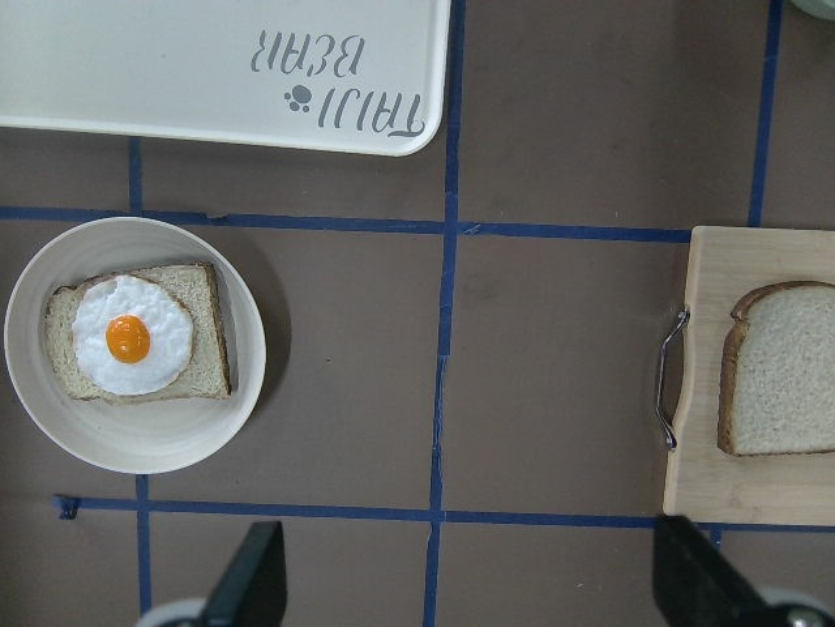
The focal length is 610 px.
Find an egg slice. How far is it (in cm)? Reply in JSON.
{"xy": [132, 329], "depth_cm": 45.2}
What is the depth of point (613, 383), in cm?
49.1
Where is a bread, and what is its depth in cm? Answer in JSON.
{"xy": [192, 281], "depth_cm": 45.9}
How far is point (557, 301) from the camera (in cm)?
48.2
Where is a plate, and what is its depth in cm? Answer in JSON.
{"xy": [161, 436], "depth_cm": 48.9}
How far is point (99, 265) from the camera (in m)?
0.47
